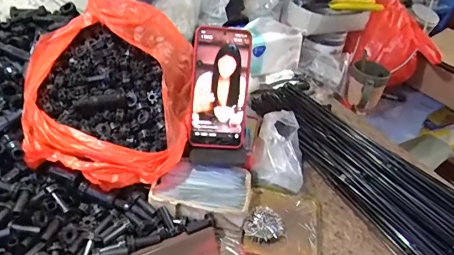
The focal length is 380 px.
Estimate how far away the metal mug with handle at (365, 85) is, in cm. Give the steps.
Opposite edges: (374, 61), (354, 111)
True size across the view ≈ 12.2 cm
Size in the image = sqrt((374 - 354)^2 + (111 - 61)^2) = 54 px
Depth = focal length * true size / size in the image = 380 * 12.2 / 54 = 85.9 cm
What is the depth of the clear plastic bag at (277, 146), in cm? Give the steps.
Opposite edges: (283, 109), (286, 189)
True size across the view ≈ 12.3 cm
Size in the image = sqrt((286 - 283)^2 + (189 - 109)^2) = 80 px
Depth = focal length * true size / size in the image = 380 * 12.3 / 80 = 58.4 cm
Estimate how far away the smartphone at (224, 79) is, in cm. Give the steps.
Opposite edges: (222, 26), (216, 148)
True size across the view ≈ 16.9 cm
Size in the image = sqrt((222 - 216)^2 + (148 - 26)^2) = 122 px
Depth = focal length * true size / size in the image = 380 * 16.9 / 122 = 52.6 cm
